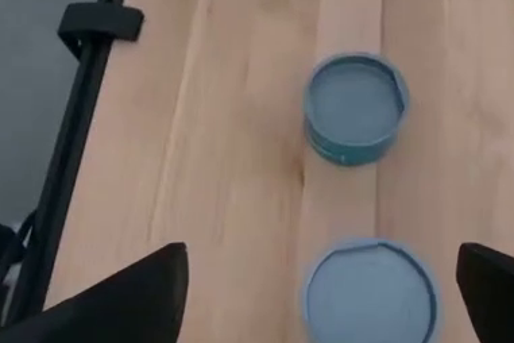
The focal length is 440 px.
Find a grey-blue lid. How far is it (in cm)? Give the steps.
Location: (370, 295)
Edge pixels: (304, 307), (437, 307)
Size in pixels = 437 − 304 = 133 px
True size ≈ 6.2 cm
Distance from the camera = focal length × true size / size in pixels = 440 × 6.2 / 133 = 20.5 cm
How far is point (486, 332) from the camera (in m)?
0.095
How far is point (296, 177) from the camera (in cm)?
28.3
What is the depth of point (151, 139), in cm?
29.5
